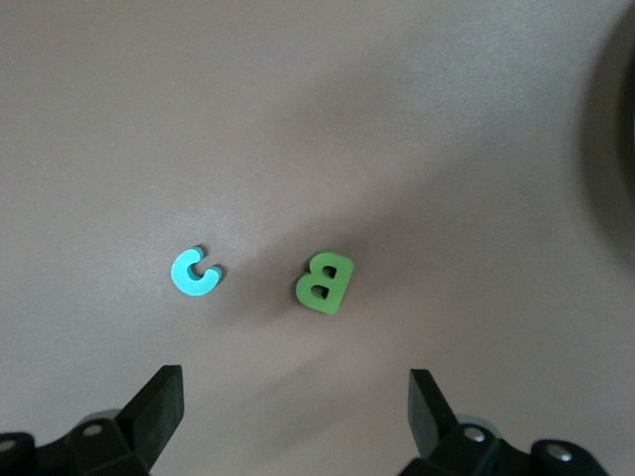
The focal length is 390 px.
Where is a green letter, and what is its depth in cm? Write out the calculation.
Location: (320, 290)
Edge pixels: (312, 308), (335, 252)
Size in pixels = √((335 - 312)² + (308 - 252)²) = 61 px
Physical size ≈ 3.2 cm
Depth = focal length · physical size / size in pixels = 390 · 3.2 / 61 = 20.5 cm
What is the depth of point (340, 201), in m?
0.205
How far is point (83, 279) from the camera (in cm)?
20.8
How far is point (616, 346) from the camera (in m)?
0.220
